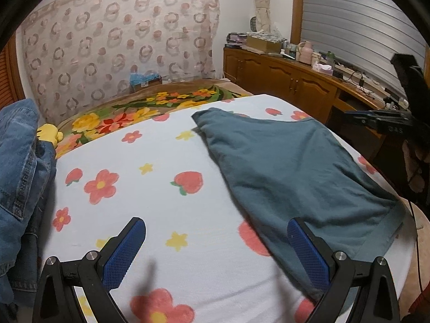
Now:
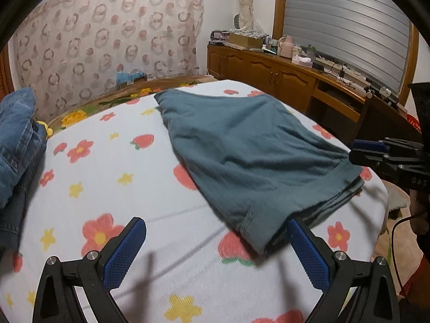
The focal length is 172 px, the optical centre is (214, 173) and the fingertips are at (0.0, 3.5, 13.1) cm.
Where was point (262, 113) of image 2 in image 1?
[315, 146]
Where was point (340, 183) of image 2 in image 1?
[389, 232]
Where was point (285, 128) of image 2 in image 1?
[342, 168]
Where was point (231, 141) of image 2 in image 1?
[295, 186]
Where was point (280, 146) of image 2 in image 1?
[344, 195]
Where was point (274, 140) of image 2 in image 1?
[339, 185]
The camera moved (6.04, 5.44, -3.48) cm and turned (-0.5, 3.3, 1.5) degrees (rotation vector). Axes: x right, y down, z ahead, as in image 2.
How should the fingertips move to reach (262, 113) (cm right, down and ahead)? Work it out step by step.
Same point in image 1: (315, 146)
Lens distortion: too large to triangulate
Depth by eye ≈ 26.1 cm
Right of the camera ≈ 7.8 cm
Down from the camera ≈ -9.8 cm
From the fingertips = (right, down, depth) - fingertips = (7.8, -9.8, 26.1) - (0.0, 3.5, 13.1) = (7.8, -13.3, 13.0) cm
Between the fingers? no
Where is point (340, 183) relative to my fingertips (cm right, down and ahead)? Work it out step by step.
Same point in image 1: (389, 232)
Lens distortion: too large to triangulate
Depth by eye ≈ 16.3 cm
Right of the camera ≈ 14.9 cm
Down from the camera ≈ 1.2 cm
From the fingertips = (right, down, depth) - fingertips = (14.9, 1.2, 16.3) - (0.0, 3.5, 13.1) = (14.9, -2.3, 3.2) cm
Between the fingers? no
